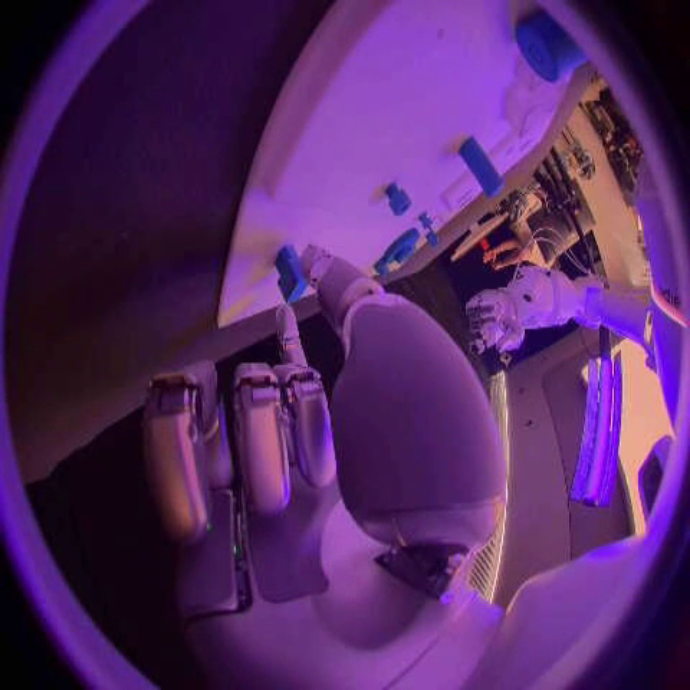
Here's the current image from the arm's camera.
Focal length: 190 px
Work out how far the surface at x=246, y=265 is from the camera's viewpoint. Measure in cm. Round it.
~11 cm
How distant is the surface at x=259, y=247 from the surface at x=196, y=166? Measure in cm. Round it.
~6 cm
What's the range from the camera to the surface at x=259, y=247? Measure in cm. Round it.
~10 cm
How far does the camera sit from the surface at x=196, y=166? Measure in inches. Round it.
~2 in
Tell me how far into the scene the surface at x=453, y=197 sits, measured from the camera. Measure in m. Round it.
~0.19 m
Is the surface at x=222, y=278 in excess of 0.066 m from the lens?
yes
